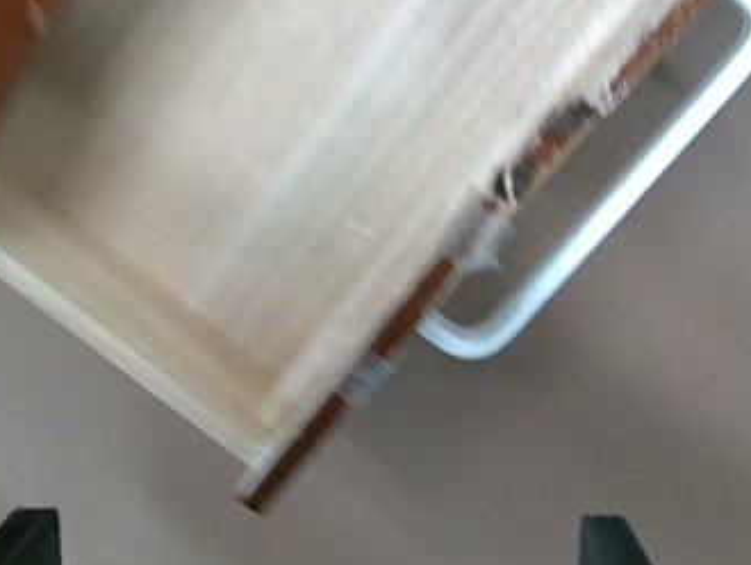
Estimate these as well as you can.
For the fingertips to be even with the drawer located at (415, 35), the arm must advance 7.1 inches.
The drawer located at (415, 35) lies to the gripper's right.
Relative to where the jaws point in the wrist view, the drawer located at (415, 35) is 4.3 inches up.
